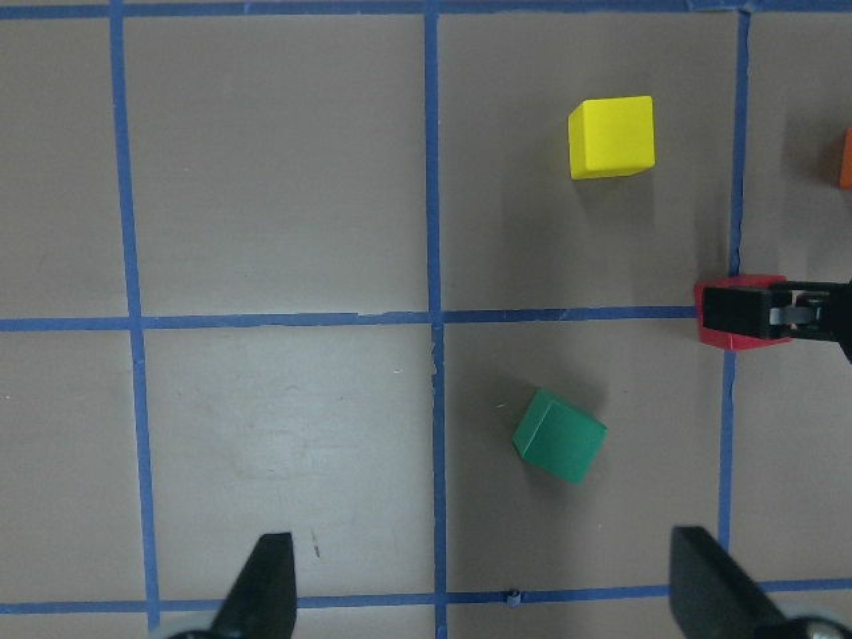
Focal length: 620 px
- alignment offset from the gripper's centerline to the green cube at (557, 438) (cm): 8 right and 6 down
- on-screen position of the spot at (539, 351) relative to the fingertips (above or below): above
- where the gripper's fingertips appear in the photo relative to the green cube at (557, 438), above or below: below
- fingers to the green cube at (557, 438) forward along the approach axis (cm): 29
